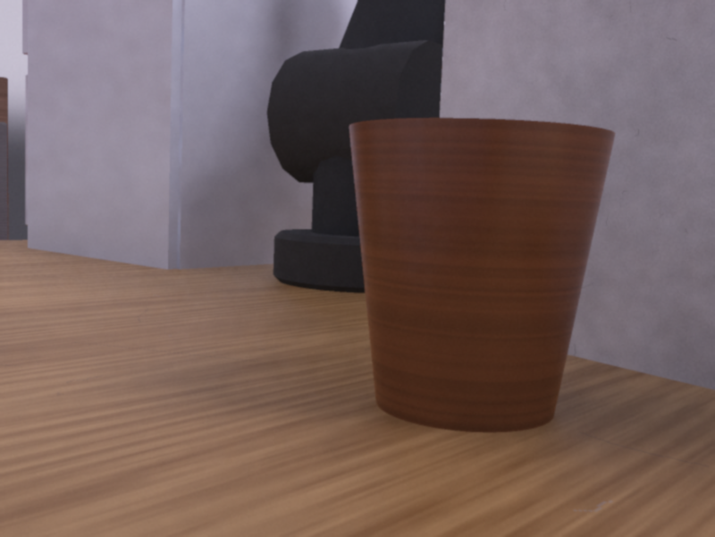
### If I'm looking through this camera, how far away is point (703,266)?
0.274 m

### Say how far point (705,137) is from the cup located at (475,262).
0.126 m

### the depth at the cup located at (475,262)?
0.200 m

